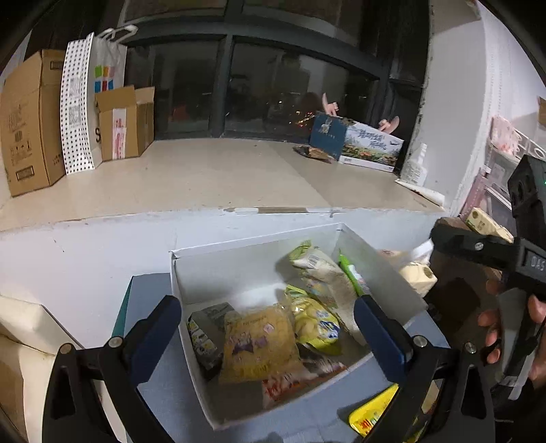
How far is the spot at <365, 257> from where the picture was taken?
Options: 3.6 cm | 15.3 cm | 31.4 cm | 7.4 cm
31.4 cm
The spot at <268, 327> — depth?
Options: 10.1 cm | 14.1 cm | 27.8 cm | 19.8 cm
19.8 cm
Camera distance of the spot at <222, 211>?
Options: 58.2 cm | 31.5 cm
31.5 cm
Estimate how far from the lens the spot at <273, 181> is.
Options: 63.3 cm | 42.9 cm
42.9 cm
